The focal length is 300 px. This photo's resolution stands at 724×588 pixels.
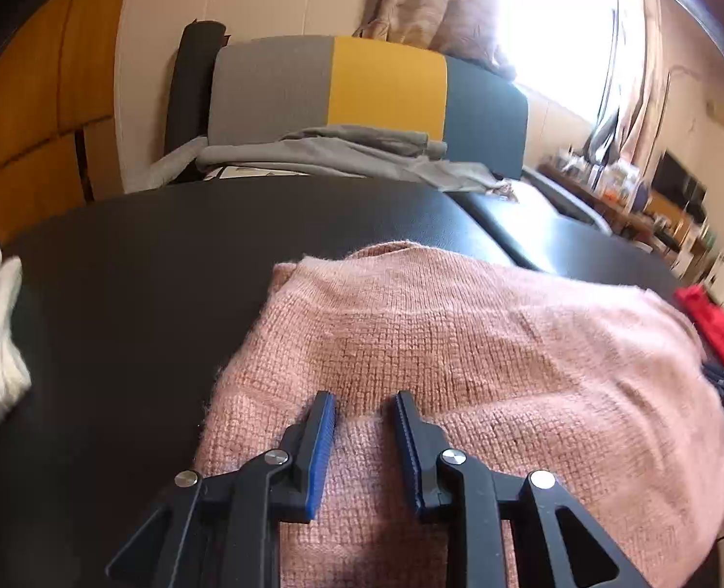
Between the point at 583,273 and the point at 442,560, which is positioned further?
the point at 583,273

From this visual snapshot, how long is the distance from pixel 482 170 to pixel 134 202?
881 mm

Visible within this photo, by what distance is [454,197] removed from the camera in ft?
1.428

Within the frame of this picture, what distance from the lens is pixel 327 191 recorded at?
1.226ft

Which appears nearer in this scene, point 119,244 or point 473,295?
point 473,295

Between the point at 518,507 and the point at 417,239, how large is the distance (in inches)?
10.29

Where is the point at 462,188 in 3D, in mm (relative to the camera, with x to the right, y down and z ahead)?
(258, -278, 716)

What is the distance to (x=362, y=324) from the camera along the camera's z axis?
14.5 centimetres

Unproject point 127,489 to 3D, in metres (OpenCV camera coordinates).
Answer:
(-0.109, 0.086, 0.083)

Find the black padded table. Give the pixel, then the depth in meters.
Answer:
(150, 298), 0.182 meters

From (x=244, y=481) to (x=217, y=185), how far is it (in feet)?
1.340

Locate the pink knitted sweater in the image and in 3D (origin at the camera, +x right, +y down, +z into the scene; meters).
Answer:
(465, 371), at (0.047, 0.035, 0.128)

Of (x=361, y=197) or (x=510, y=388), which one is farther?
(x=361, y=197)

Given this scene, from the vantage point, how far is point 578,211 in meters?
0.773

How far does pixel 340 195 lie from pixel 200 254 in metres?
0.195

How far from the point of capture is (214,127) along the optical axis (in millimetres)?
757

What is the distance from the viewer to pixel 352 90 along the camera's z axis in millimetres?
773

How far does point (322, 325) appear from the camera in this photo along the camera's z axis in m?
0.144

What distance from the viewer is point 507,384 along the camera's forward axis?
0.408 ft
